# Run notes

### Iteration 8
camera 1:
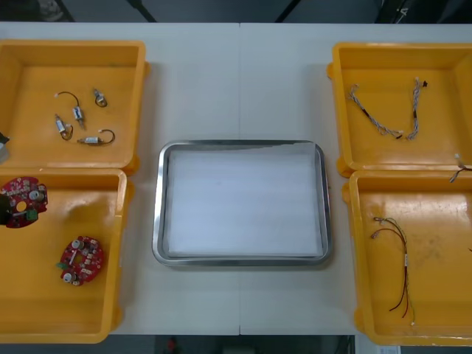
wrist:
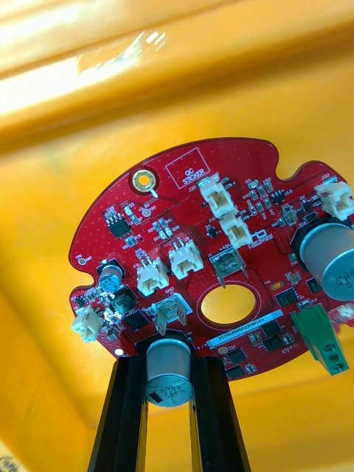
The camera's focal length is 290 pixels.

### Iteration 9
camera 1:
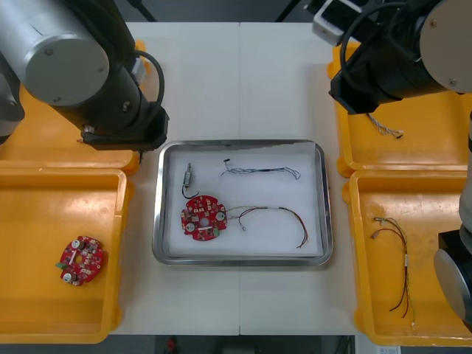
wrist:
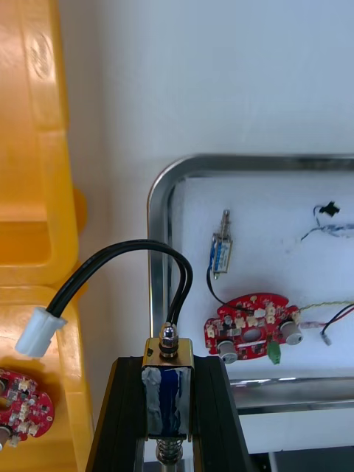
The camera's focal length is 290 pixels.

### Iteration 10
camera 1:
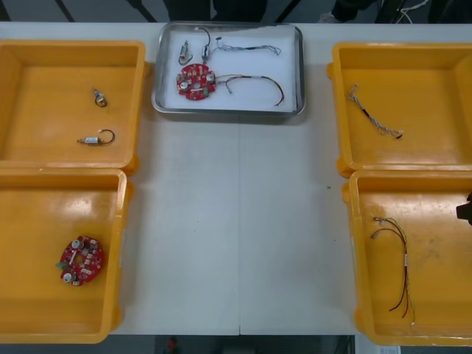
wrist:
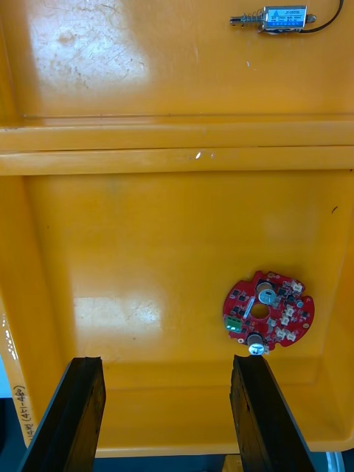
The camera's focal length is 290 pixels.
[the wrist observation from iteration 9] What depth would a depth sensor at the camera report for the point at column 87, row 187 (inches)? 9 inches.
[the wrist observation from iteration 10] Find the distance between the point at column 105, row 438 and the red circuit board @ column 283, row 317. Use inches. 9 inches.
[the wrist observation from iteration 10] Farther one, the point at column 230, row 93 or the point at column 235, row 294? The point at column 235, row 294.
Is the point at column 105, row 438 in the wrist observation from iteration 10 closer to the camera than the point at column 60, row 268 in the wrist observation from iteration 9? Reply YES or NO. NO.
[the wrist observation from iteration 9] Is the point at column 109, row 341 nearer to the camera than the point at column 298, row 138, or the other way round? The point at column 298, row 138.
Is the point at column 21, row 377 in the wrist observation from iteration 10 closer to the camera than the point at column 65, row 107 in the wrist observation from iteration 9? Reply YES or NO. NO.
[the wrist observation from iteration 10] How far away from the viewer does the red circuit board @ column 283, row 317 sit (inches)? 12 inches.
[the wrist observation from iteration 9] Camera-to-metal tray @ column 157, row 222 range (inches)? 8 inches.
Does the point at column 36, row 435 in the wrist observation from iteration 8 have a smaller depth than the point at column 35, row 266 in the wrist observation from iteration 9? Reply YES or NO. NO.
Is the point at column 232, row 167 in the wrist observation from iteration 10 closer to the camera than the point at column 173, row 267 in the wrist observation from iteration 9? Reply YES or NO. YES.
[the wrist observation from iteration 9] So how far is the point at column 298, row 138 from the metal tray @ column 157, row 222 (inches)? 5 inches.
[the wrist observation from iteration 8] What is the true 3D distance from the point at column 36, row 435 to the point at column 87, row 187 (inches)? 7 inches.
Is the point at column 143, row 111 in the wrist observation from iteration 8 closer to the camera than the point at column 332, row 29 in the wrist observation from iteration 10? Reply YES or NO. YES.
